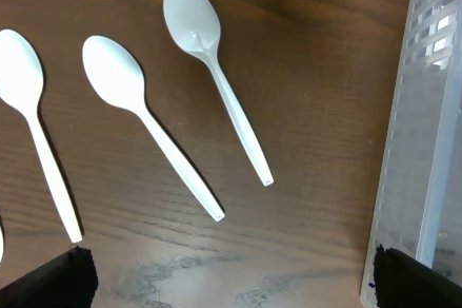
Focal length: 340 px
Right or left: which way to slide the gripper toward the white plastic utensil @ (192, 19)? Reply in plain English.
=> Measured against the claw, the white plastic utensil @ (192, 19) lies left.
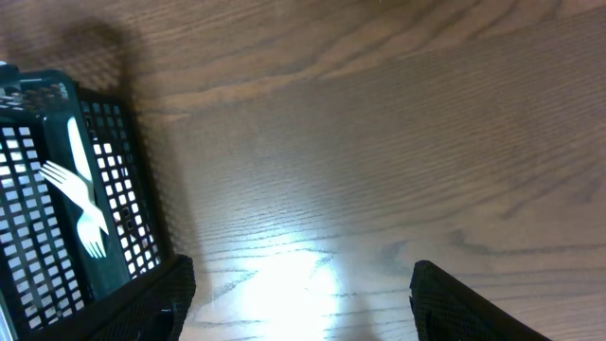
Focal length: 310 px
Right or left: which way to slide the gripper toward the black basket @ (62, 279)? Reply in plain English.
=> Measured against the claw, the black basket @ (62, 279) lies left.
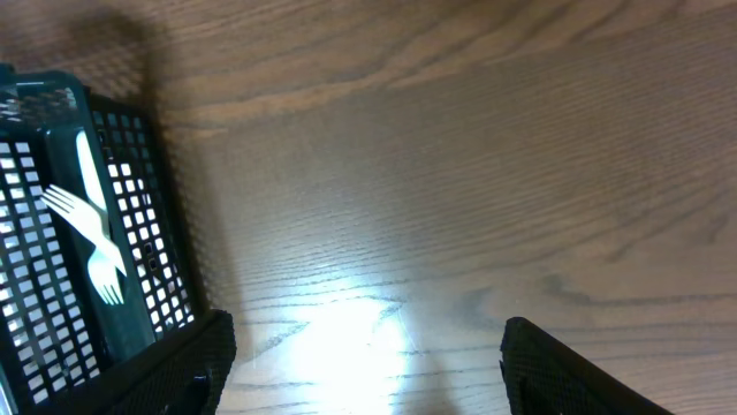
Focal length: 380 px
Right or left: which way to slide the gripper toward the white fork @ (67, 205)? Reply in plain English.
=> Measured against the claw, the white fork @ (67, 205) lies left.
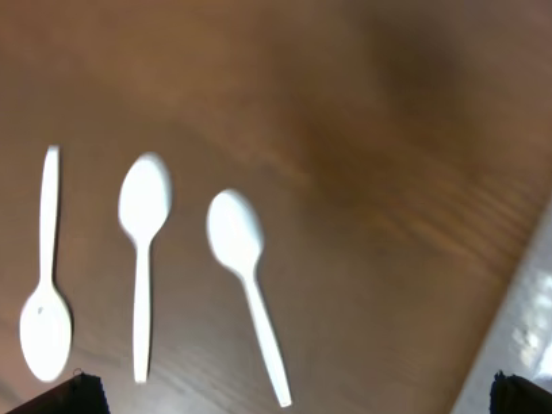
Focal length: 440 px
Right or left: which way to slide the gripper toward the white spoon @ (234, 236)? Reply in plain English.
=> Measured against the claw, the white spoon @ (234, 236) lies left.
